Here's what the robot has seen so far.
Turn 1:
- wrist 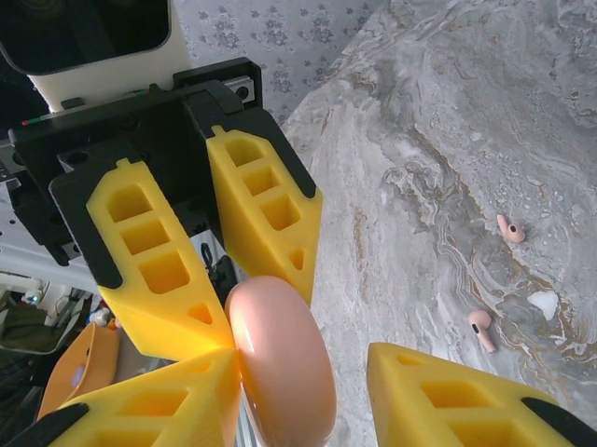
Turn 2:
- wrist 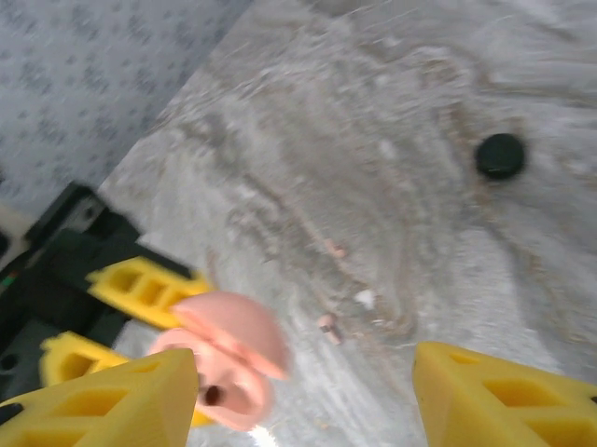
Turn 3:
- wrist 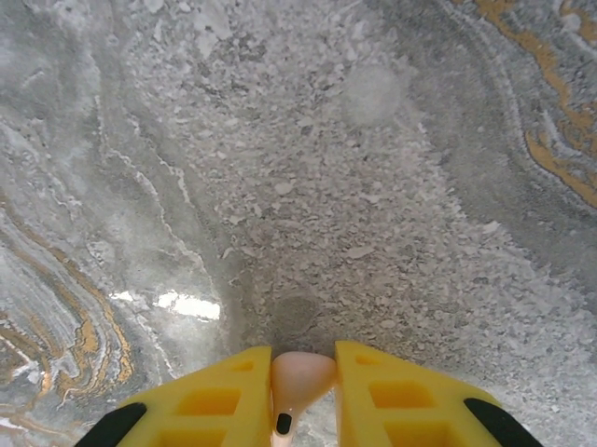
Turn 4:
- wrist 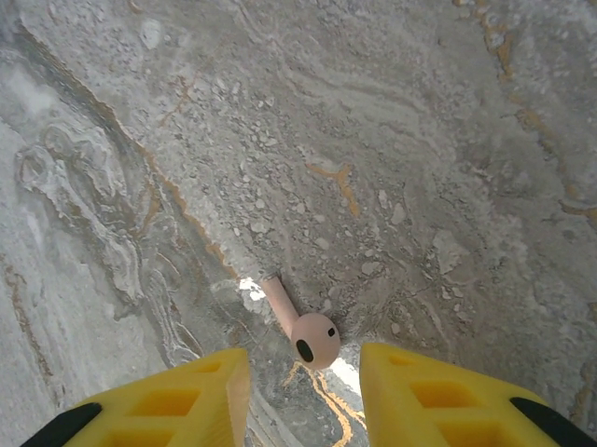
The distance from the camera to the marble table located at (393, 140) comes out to 9.7 centimeters.
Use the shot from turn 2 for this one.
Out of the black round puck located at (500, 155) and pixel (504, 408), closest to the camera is pixel (504, 408).
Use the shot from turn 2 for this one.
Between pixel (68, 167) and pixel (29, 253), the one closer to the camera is pixel (29, 253).
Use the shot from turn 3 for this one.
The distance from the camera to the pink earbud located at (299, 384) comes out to 8.5 centimeters.
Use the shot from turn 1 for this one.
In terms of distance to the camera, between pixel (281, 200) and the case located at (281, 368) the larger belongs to pixel (281, 200).
